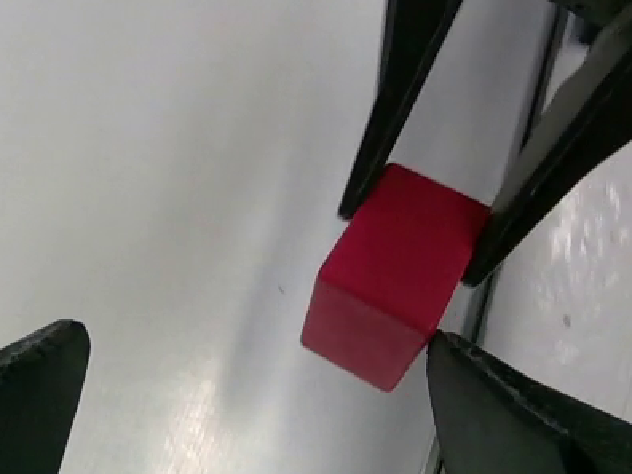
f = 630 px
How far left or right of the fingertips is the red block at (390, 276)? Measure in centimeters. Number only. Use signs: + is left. -3.2
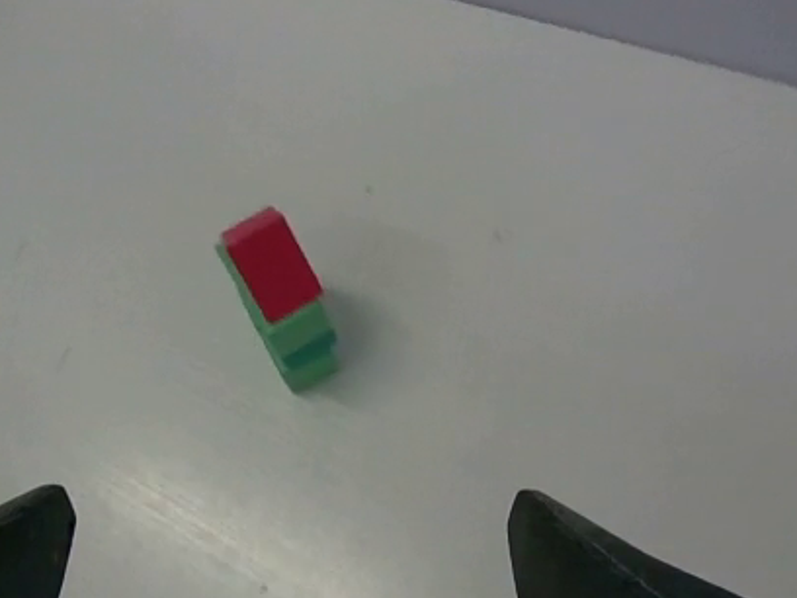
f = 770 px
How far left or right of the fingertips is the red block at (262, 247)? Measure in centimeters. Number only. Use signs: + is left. 2.0
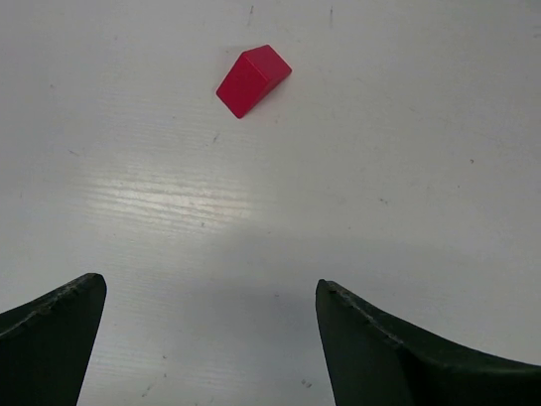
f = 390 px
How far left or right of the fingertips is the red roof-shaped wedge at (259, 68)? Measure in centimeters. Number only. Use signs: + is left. -3.1
